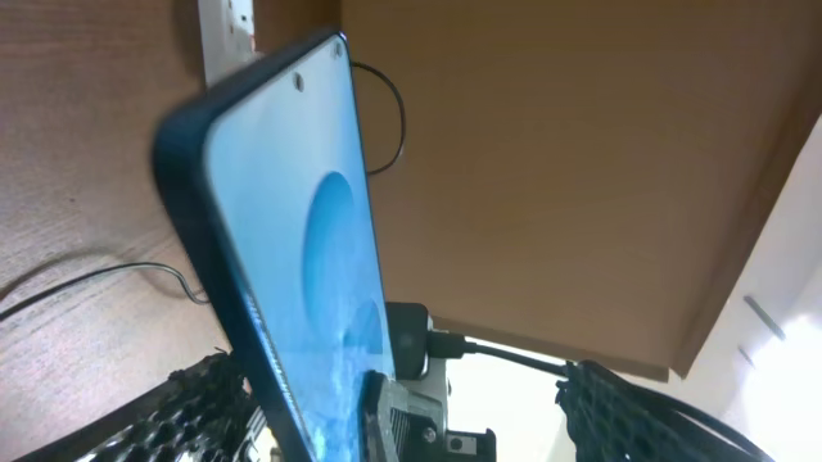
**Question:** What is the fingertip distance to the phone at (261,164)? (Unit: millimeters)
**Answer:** Around 58 mm.

